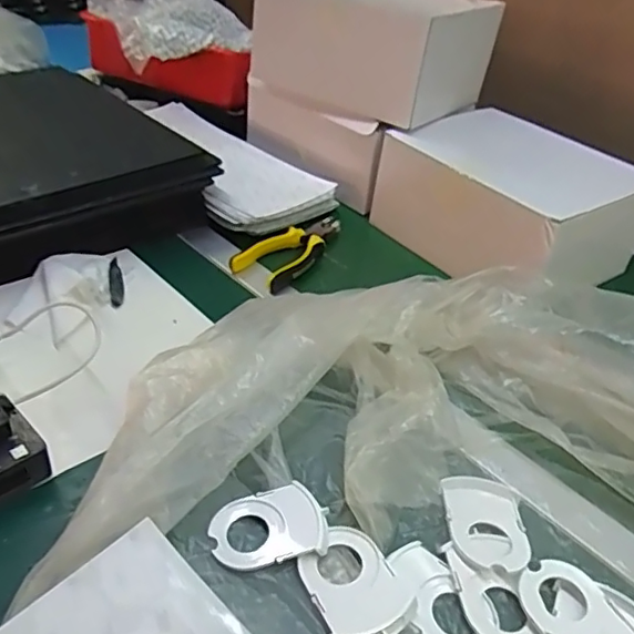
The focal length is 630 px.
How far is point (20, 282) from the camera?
619mm

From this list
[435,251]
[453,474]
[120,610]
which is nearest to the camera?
[120,610]

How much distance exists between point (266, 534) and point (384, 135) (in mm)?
494

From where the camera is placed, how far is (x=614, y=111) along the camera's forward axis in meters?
1.66

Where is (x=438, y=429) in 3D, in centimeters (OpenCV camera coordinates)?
(9.3, 8.7, 49.3)

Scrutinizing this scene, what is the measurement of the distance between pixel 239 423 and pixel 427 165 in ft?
1.41

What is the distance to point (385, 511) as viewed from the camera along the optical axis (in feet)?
1.46

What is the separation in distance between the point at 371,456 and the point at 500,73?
5.446 ft

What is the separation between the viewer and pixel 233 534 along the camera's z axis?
427 millimetres

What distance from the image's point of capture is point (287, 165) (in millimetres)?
847

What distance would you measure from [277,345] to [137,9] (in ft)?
2.35

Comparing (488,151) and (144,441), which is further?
(488,151)

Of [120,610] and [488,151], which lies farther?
[488,151]

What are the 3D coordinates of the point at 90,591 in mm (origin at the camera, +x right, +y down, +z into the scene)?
(-137, 166, 371)

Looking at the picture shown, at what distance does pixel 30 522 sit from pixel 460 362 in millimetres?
375

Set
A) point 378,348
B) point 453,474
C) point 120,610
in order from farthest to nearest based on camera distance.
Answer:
point 378,348 > point 453,474 > point 120,610

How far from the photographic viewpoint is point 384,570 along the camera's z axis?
1.327 feet

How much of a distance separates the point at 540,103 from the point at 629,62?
0.769 feet

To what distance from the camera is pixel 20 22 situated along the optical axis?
3.323ft

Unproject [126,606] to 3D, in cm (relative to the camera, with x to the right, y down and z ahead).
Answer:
(-11.4, 17.5, 37.0)

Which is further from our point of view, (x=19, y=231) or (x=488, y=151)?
(x=488, y=151)

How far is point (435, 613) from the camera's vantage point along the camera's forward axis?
397 mm

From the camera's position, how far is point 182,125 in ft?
3.12
